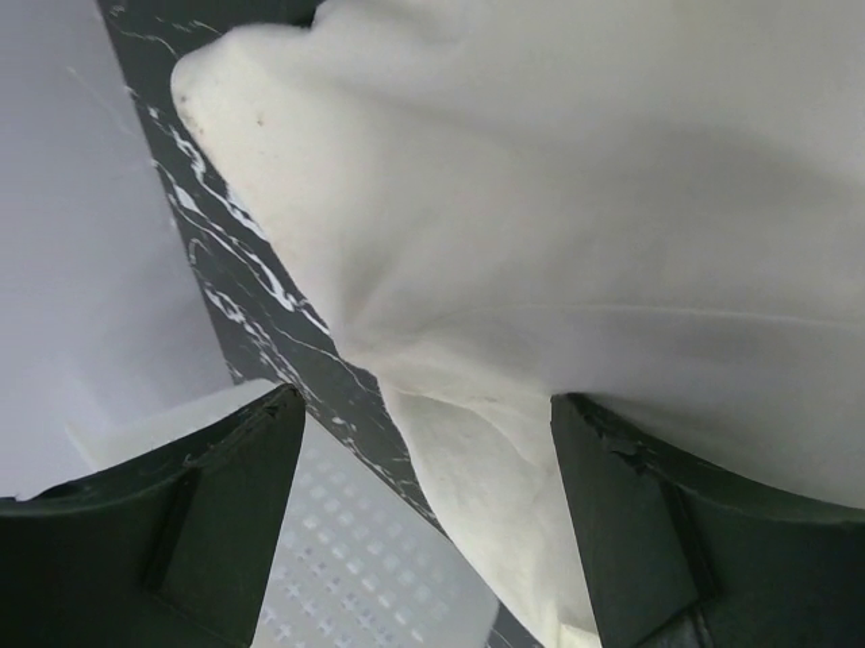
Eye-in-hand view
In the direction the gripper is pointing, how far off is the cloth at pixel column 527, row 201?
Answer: roughly 1.2 cm
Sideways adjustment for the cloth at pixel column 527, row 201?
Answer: 2.2 cm right
